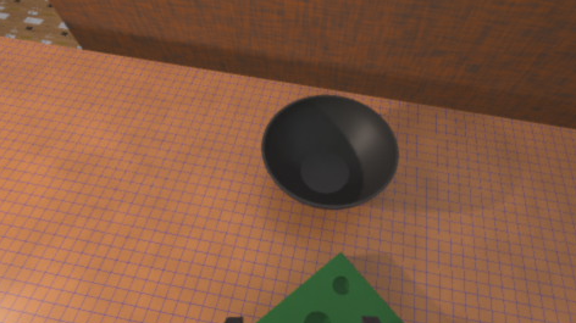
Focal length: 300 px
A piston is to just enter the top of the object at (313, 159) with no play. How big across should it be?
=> 102mm.
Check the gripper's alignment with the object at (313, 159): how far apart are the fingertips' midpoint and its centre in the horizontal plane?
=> 129mm.
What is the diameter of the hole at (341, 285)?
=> 13mm.
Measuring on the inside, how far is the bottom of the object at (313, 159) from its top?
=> 39mm.
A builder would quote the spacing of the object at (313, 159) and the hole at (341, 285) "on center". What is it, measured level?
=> 101mm.
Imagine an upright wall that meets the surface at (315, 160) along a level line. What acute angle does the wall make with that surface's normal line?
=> 1°.
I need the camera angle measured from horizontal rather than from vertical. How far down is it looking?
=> 57°.
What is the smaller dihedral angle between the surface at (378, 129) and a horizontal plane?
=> 67°.
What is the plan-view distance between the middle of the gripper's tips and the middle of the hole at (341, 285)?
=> 39mm.
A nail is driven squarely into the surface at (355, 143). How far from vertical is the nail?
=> 46°.
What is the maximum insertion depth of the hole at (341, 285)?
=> 4mm.
